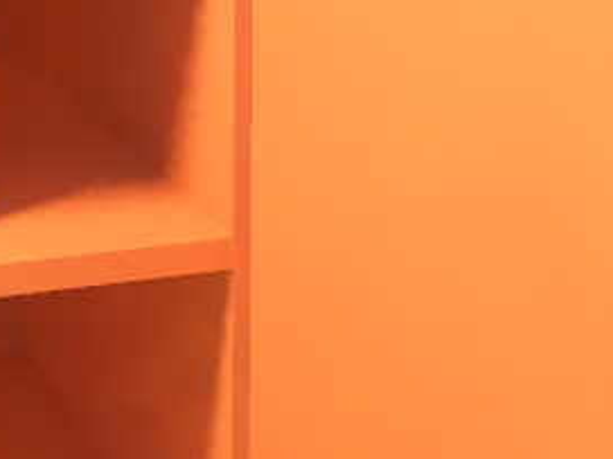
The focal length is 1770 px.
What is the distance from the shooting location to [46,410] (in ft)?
2.429

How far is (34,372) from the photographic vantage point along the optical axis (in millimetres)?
779

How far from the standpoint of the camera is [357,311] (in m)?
0.480

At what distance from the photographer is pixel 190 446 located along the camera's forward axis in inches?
23.18
